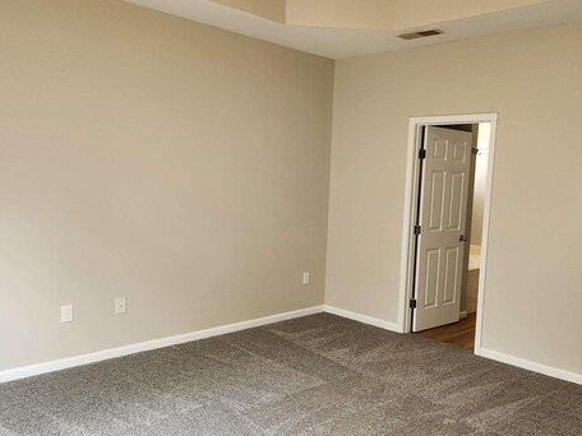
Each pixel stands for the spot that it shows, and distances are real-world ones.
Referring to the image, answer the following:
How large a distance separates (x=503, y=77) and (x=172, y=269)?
3149 millimetres

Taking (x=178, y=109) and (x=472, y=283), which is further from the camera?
(x=472, y=283)

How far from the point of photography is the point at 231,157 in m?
4.72

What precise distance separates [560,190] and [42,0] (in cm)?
390

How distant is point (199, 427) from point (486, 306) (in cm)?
261

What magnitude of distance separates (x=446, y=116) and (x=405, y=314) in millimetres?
1894

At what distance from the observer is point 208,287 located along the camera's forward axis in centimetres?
463

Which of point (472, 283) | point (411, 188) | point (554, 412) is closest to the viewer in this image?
point (554, 412)

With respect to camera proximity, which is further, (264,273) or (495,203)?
(264,273)

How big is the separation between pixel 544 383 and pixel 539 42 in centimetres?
261

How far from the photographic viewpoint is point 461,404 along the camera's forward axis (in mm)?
3322

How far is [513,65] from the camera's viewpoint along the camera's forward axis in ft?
13.4

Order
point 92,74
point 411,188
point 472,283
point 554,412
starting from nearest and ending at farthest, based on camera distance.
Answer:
1. point 554,412
2. point 92,74
3. point 411,188
4. point 472,283

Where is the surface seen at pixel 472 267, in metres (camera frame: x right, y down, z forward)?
(2.68, 0.72, 7.43)

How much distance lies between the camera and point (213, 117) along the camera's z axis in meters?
4.56

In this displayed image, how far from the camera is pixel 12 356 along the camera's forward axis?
359cm

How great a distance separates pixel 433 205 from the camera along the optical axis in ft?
16.3

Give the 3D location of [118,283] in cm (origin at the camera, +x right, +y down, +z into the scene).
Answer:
(-133, 51, 408)

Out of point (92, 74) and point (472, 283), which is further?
point (472, 283)

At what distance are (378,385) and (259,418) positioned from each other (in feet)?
3.19

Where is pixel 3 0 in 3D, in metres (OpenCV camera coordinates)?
(-1.80, -1.36, 3.44)

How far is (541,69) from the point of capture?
3.94 m

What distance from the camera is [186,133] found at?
4393 millimetres
